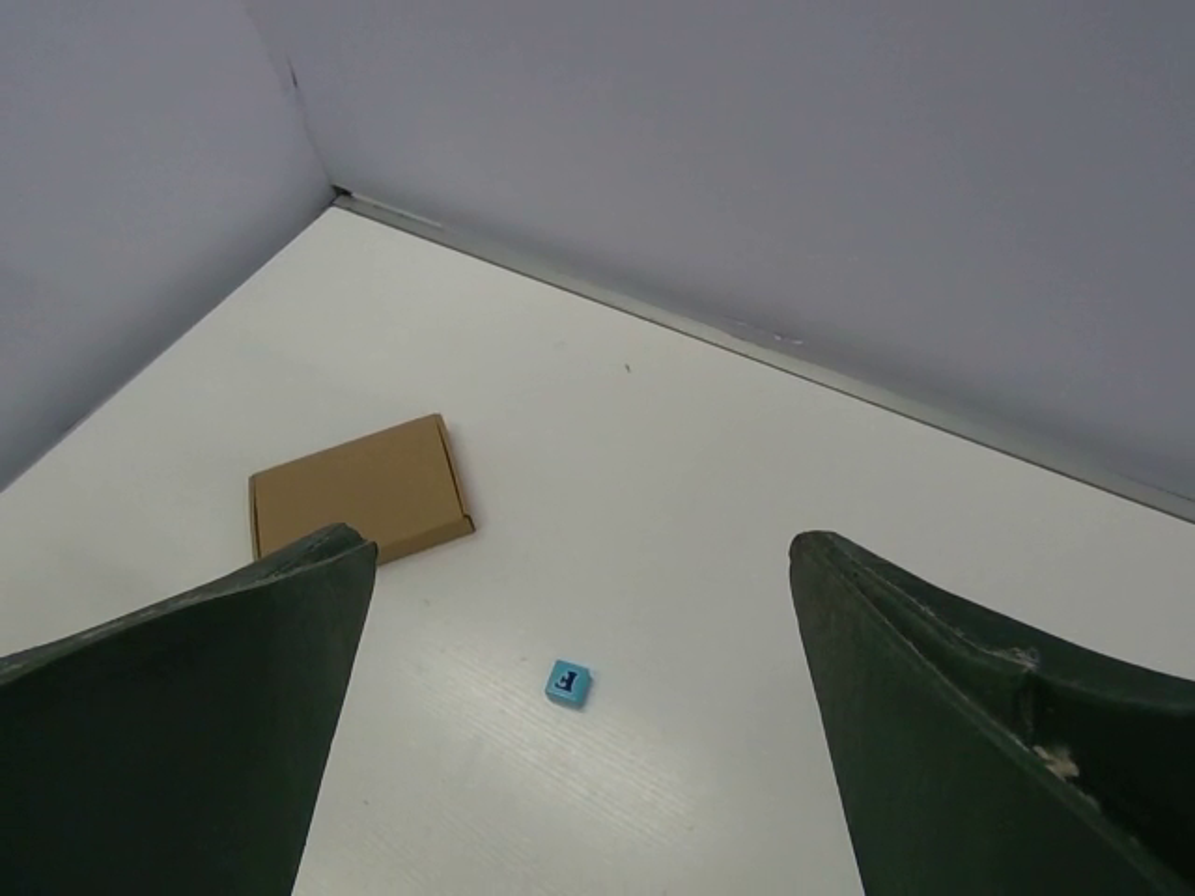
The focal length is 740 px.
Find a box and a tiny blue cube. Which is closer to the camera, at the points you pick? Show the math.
Box: pixel (387, 484), depth ≈ 71.4 cm
Tiny blue cube: pixel (570, 680), depth ≈ 60.4 cm
Depths: 60.4 < 71.4
Closer: tiny blue cube
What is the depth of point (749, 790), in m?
0.556
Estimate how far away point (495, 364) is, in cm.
82.9
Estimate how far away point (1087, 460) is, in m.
0.701
